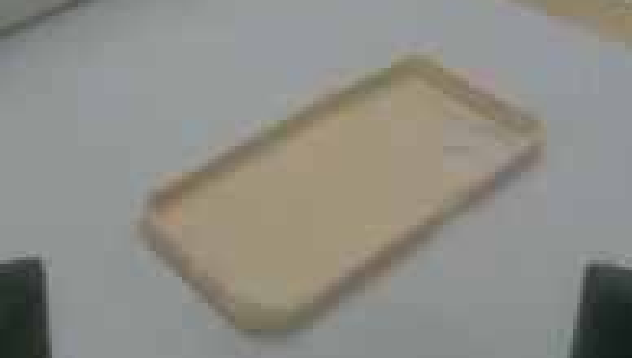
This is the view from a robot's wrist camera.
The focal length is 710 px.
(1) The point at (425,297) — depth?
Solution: 25.8 centimetres
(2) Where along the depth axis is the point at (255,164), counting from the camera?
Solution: 30.5 centimetres
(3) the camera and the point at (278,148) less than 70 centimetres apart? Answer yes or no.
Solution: yes
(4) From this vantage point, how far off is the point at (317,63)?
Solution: 36.8 centimetres
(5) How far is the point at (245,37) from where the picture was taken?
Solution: 38.2 centimetres
